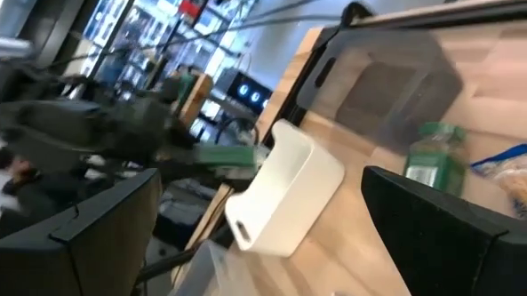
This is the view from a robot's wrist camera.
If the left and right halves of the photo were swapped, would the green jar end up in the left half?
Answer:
yes
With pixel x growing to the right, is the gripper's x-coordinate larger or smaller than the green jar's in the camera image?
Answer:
smaller
